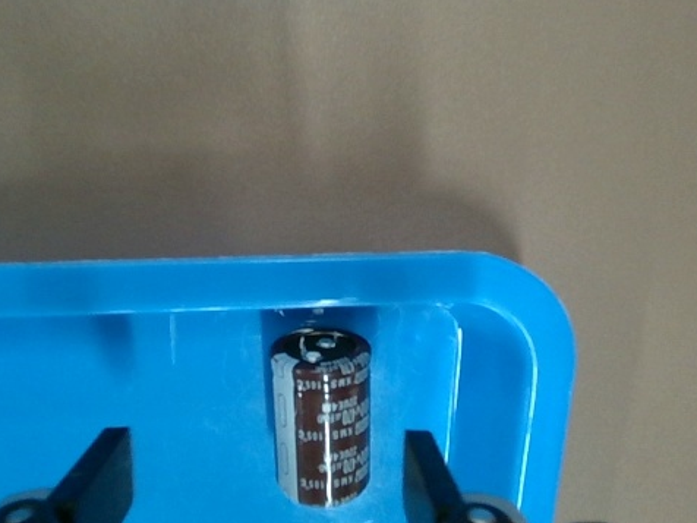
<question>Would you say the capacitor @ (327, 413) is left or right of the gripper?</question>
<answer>right</answer>
